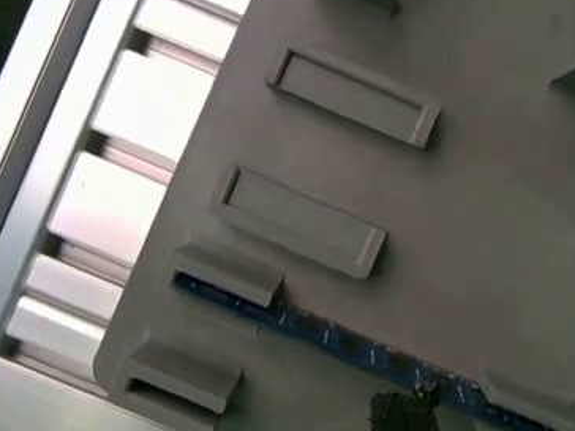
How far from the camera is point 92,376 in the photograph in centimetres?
23.7

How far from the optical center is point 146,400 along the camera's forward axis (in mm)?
203

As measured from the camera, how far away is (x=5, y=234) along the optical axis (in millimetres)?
237

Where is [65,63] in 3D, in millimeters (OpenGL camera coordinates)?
(-79, 55, -232)

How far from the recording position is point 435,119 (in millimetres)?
201

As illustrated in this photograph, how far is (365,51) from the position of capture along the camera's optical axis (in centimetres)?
21.4

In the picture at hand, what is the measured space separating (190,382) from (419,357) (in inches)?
3.03

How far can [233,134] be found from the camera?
22.0cm

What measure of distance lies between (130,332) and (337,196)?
0.086 m

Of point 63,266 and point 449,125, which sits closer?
point 449,125

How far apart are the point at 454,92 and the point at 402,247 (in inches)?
2.25

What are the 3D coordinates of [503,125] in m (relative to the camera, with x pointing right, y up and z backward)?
(0.075, 0.031, -0.210)

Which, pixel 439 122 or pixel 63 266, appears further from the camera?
pixel 63 266

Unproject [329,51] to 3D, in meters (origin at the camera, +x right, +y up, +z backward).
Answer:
(0.015, 0.057, -0.215)

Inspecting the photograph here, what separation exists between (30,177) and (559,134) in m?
0.189

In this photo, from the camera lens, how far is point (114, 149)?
0.765ft

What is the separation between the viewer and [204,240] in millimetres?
222

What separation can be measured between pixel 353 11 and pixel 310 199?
0.221 ft

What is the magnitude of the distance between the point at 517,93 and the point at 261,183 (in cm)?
9.4

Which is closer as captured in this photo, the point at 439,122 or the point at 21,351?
the point at 439,122

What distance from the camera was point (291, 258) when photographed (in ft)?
0.720
